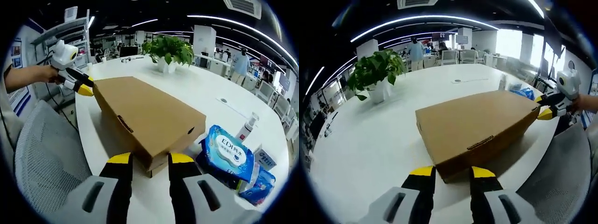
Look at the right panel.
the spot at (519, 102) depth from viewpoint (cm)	19.1
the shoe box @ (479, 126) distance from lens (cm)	13.5
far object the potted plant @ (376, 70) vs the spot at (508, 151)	potted plant @ (376, 70)
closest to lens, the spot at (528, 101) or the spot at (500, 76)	spot at (528, 101)
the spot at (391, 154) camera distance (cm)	22.5
